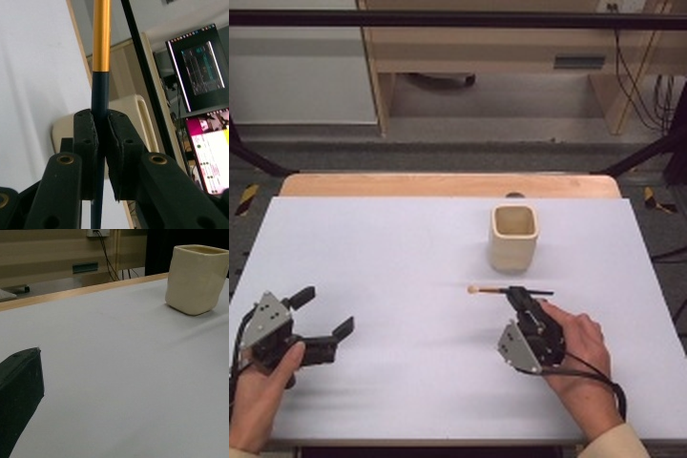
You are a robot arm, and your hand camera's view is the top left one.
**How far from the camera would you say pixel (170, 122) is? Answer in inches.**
around 52.5 in

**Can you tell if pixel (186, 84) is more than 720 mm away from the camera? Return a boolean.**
true

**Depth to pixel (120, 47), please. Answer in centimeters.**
around 143.4 cm

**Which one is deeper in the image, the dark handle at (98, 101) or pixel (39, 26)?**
pixel (39, 26)

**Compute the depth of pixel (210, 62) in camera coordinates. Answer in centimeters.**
around 171.4 cm

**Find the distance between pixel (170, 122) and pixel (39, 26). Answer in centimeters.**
around 114.9 cm

